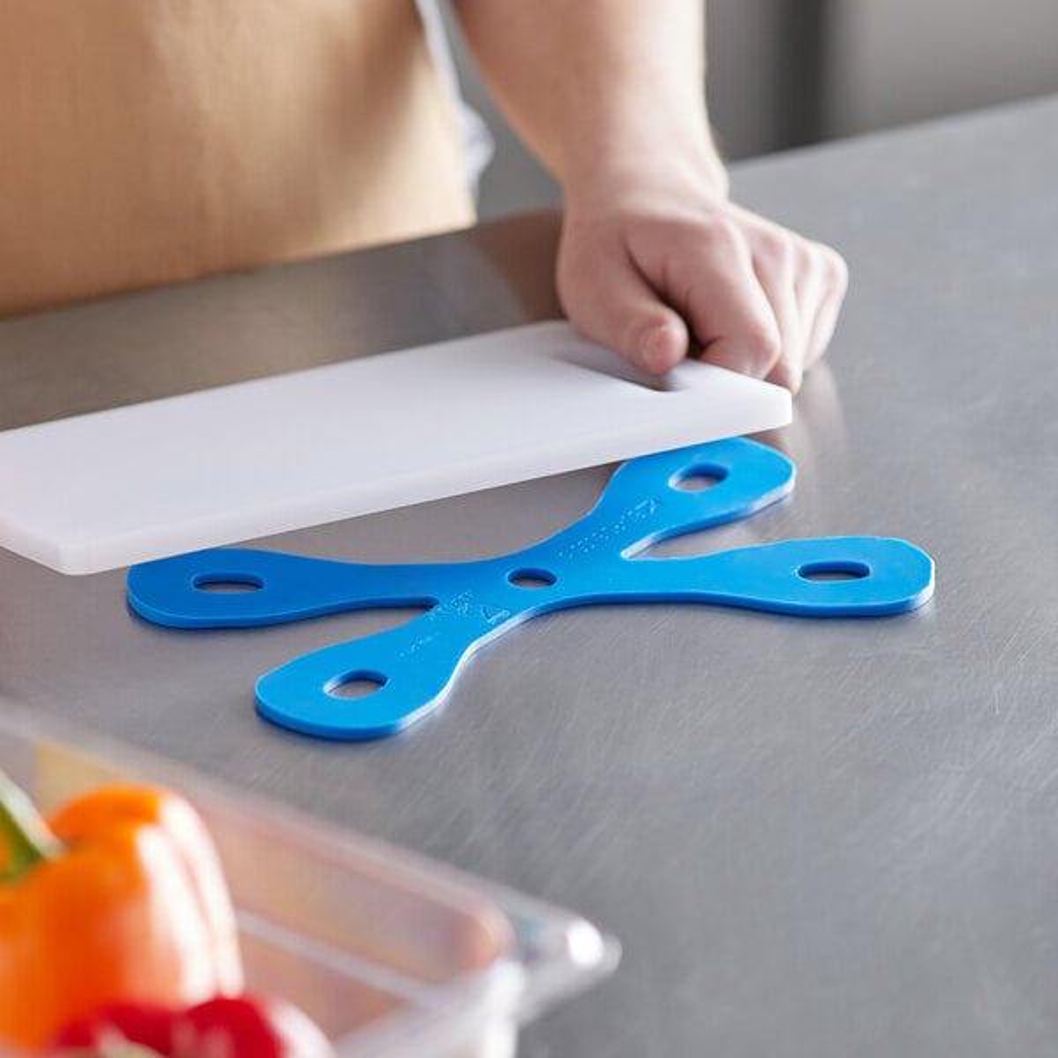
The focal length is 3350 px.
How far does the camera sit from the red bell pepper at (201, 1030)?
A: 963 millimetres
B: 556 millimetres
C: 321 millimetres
A
